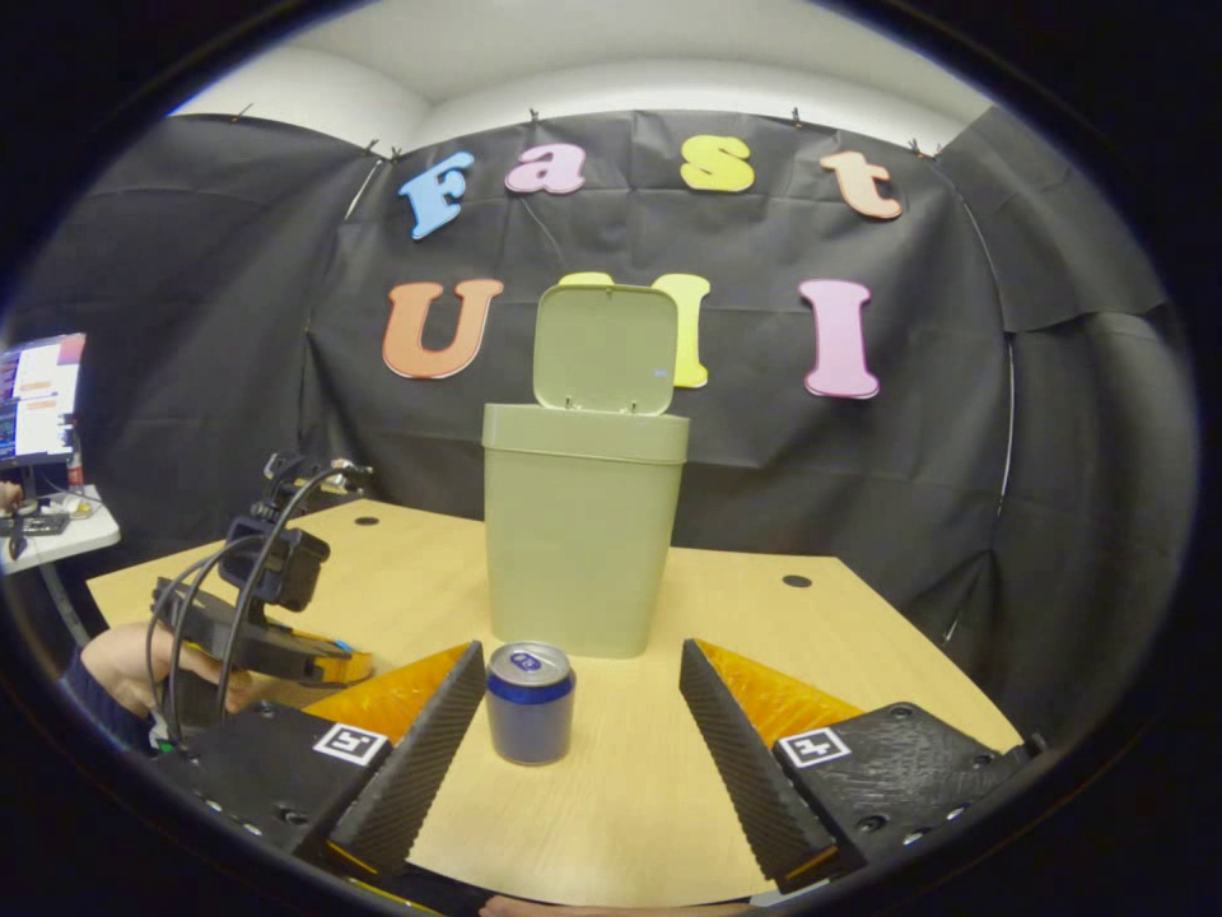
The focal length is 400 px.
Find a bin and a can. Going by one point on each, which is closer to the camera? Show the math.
Bin: pixel (583, 529), depth ~ 38.2 cm
Can: pixel (530, 702), depth ~ 22.3 cm
Depths: 22.3 < 38.2
Closer to the camera: can
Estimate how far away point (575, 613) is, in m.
0.407
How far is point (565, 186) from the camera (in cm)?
82.2
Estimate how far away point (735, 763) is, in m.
0.075
